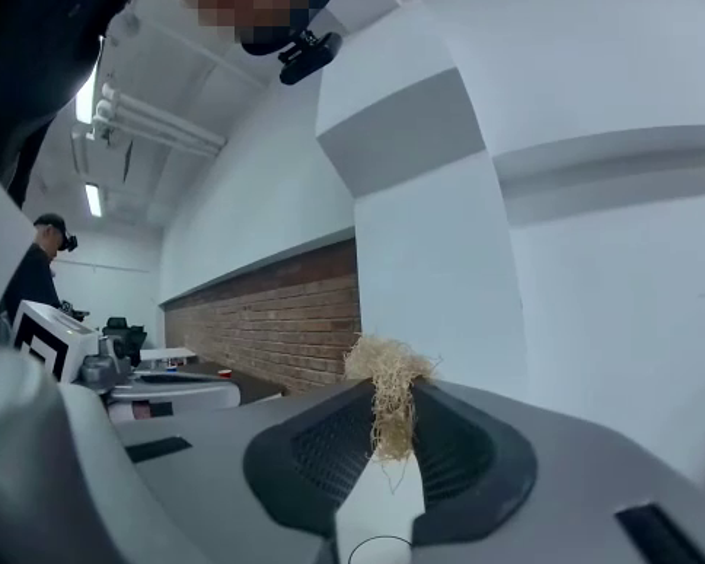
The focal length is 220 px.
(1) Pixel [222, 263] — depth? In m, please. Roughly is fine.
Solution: It's about 1.38 meters away.
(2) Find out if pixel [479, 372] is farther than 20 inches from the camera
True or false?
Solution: False.
